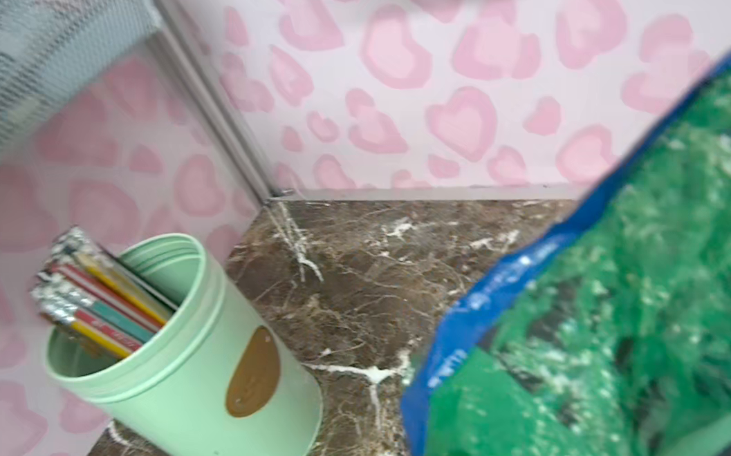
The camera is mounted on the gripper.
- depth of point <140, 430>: 27.9 centimeters
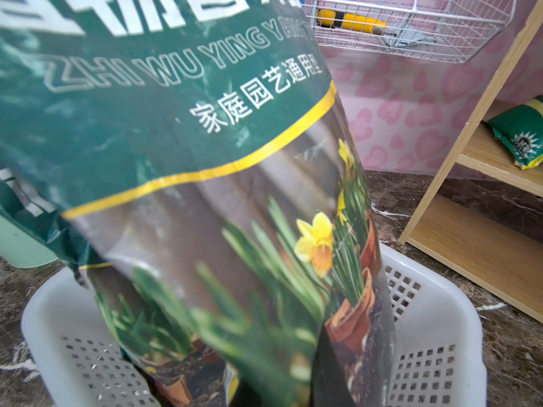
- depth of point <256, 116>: 9.5 centimeters
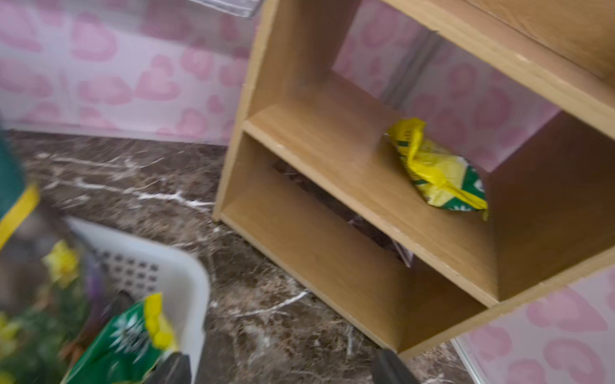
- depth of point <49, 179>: 34.5 centimeters
